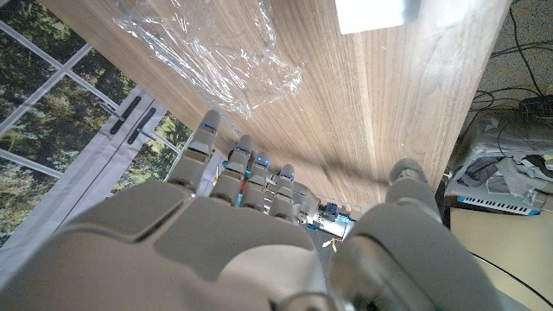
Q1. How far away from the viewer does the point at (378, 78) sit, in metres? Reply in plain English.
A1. From the viewpoint of this photo, the point at (378, 78) is 0.240 m away.

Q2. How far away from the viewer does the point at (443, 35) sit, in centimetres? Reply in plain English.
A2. Looking through the camera, the point at (443, 35) is about 17.8 cm away.

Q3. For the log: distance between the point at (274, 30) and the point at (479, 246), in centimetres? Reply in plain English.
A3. In the real scene, the point at (274, 30) and the point at (479, 246) are separated by 209.6 cm, point to point.

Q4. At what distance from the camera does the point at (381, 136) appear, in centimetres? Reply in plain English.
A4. The camera is separated from the point at (381, 136) by 32.3 cm.

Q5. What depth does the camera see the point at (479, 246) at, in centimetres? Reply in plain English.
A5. The distance between the lens and the point at (479, 246) is 146.4 cm.

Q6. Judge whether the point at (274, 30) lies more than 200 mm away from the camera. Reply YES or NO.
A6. YES

